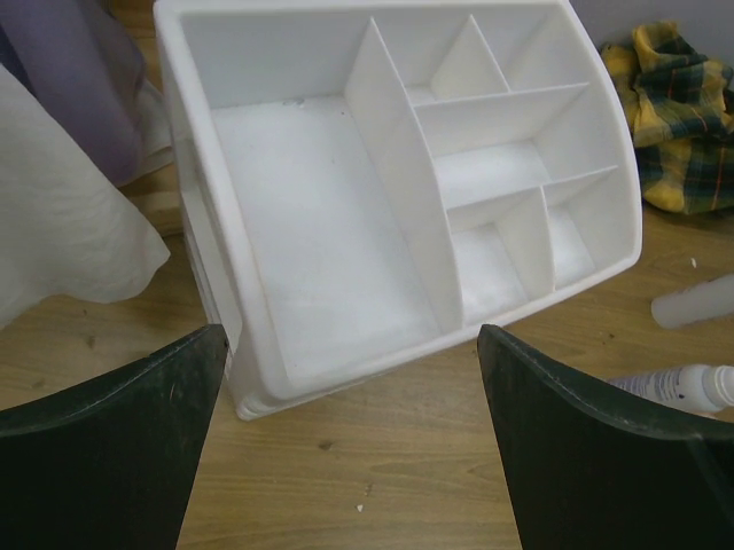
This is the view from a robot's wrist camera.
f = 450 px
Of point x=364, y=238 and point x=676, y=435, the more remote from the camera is point x=364, y=238.
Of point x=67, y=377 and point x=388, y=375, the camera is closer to point x=67, y=377.
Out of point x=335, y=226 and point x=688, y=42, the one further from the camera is point x=688, y=42.
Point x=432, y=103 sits 216 mm from the camera.
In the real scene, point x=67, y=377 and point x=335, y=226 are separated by 269 mm, point to point.
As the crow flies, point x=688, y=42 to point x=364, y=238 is 631 mm.
